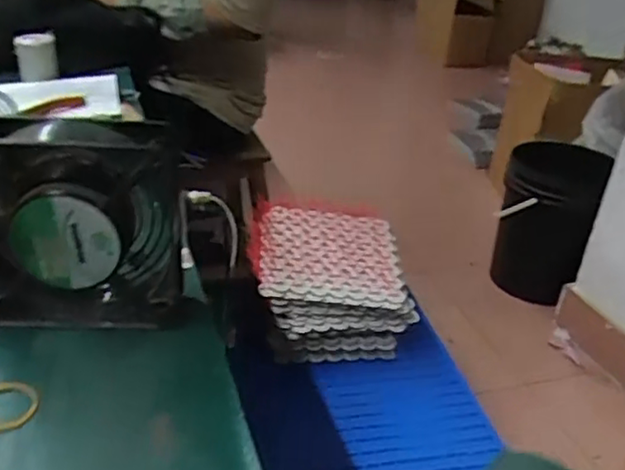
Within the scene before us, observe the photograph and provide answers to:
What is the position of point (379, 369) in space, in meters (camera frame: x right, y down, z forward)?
(0.114, 0.227, 1.103)

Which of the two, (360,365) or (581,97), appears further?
(581,97)

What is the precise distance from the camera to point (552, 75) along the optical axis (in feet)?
6.946

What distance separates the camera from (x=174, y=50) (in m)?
1.094

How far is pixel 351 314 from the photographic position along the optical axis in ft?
3.413

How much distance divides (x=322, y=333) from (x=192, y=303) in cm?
66.0

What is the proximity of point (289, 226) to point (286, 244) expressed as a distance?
4.5 centimetres

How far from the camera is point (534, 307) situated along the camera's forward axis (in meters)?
1.754

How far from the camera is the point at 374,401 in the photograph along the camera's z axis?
103.5cm

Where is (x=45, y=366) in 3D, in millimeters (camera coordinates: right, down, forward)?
(-151, 74, 366)

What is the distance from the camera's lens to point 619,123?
66.17 inches

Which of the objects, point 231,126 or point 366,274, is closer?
point 366,274

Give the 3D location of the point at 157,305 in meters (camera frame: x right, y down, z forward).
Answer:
(-0.093, 0.043, 0.392)

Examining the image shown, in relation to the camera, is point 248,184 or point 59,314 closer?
point 59,314

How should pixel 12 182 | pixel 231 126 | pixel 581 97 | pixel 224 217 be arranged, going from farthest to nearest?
pixel 581 97 > pixel 231 126 > pixel 224 217 > pixel 12 182

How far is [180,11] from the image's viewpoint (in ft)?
3.490

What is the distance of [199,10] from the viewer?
1.034 meters

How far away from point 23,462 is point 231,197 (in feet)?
3.935

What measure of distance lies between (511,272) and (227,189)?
2.637 feet

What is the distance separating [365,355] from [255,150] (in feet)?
1.699

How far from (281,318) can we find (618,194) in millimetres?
934

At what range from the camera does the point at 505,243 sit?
1.708m

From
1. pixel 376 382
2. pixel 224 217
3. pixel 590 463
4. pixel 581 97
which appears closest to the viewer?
pixel 224 217
